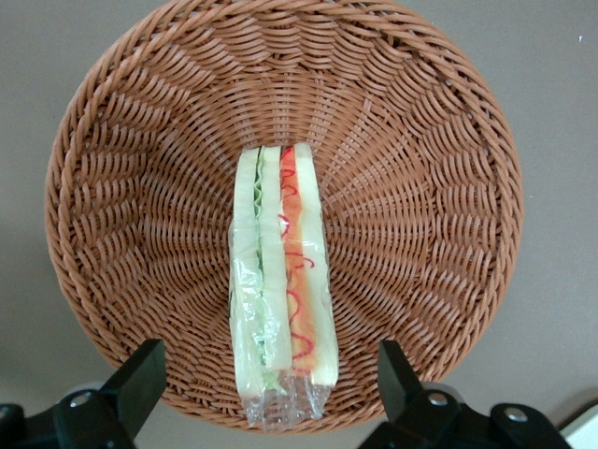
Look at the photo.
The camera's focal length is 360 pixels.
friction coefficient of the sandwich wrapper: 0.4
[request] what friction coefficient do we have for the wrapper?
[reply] 0.4
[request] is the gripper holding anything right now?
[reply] No, its fingers are open and empty.
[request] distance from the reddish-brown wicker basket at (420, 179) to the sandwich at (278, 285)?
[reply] 5.5in
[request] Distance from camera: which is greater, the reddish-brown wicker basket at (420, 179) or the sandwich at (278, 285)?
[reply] the reddish-brown wicker basket
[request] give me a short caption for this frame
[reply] A plastic-wrapped sandwich lies in a round woven basket, with black gripper fingers at the bottom of the frame.
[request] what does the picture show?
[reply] A top-down view of a round brown wicker basket on a grey surface with a wrapped white-bread sandwich in it, and two black gripper fingers at the lower edge.
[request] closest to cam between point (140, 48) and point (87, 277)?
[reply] point (140, 48)
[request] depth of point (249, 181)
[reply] 8.7in
